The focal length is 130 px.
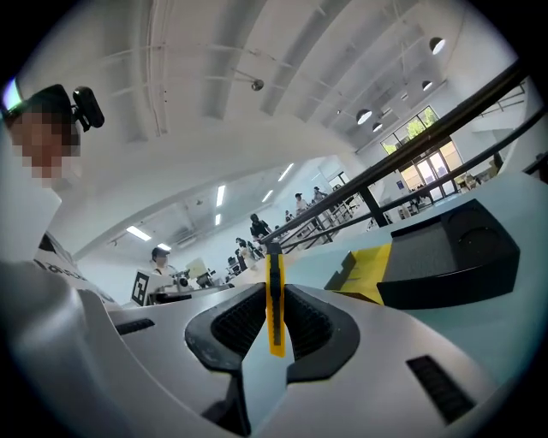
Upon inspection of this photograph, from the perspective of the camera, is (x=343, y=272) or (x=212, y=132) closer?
(x=343, y=272)

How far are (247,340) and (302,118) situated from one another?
4390mm

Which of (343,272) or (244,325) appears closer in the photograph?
(244,325)

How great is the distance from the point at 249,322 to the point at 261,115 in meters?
3.667

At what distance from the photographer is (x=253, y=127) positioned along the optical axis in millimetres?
2520

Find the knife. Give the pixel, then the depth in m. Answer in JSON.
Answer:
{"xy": [274, 312], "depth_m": 0.094}

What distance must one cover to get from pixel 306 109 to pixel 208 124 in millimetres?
2569

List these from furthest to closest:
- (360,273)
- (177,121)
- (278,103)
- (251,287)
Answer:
1. (278,103)
2. (177,121)
3. (360,273)
4. (251,287)

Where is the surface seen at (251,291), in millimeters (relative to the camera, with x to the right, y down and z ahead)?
(-16, 50, 87)

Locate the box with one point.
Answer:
[449, 252]

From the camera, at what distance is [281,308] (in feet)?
0.309

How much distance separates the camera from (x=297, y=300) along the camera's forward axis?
0.262 feet

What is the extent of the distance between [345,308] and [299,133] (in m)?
4.038

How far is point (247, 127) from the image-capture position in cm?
245.8

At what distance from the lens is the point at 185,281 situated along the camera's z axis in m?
0.211

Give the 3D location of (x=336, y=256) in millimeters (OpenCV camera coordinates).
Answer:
(310, 168, 591)

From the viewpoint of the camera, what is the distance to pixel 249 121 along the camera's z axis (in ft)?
8.155

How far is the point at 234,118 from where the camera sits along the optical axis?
2330mm

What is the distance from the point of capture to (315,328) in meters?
0.062
